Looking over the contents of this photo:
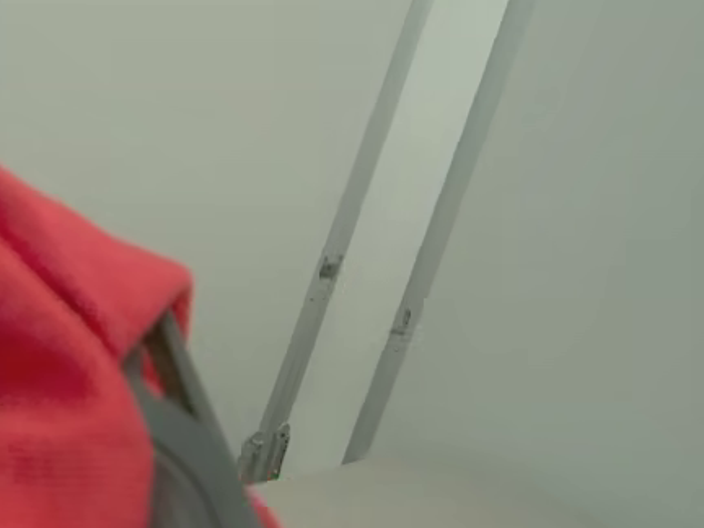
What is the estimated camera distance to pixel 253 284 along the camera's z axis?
105.8 centimetres

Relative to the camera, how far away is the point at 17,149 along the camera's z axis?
0.66m

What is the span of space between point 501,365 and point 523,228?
0.17 meters

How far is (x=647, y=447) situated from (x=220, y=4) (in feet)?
2.20

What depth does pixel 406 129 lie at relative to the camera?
46.15 inches

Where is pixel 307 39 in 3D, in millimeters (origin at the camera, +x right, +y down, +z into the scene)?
(-54, -267, 978)

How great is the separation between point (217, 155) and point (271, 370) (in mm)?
377

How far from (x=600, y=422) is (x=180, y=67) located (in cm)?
62.5

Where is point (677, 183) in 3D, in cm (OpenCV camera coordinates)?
(33.6, -8.7, 99.1)

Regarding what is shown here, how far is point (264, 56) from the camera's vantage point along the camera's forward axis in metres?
0.92

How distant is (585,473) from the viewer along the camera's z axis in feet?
3.40

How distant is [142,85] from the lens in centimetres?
76.7

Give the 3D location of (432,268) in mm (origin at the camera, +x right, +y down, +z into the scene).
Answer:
(98, 6, 1135)

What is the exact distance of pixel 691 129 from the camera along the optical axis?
98.4cm

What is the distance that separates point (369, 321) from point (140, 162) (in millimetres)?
501

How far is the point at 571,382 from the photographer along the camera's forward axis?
41.17 inches

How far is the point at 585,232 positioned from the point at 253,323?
1.350 feet

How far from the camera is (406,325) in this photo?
114.8cm

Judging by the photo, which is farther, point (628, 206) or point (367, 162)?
point (367, 162)
